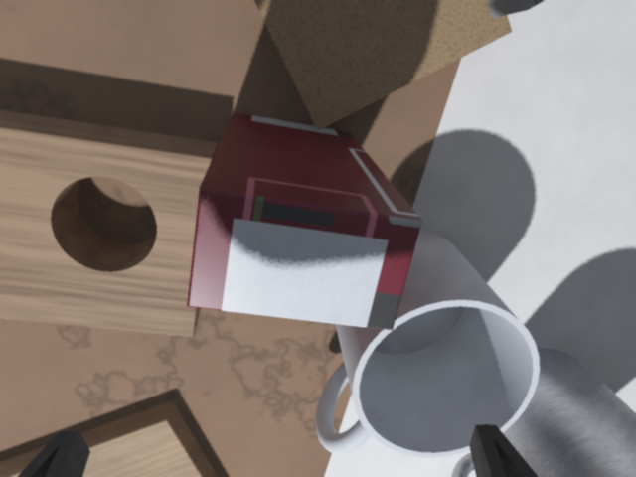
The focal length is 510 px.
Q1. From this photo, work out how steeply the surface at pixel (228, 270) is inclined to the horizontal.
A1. 0°.

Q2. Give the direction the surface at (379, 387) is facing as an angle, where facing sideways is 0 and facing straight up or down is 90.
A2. 0°.

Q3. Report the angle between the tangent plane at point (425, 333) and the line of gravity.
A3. 90°.

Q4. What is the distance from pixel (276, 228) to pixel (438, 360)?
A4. 20.1 cm.

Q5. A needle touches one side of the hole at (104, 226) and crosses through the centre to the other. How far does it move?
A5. 4.8 cm.

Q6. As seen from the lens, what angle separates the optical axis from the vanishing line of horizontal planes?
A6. 68°.

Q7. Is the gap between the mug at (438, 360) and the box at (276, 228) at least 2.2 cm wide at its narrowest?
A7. Yes.

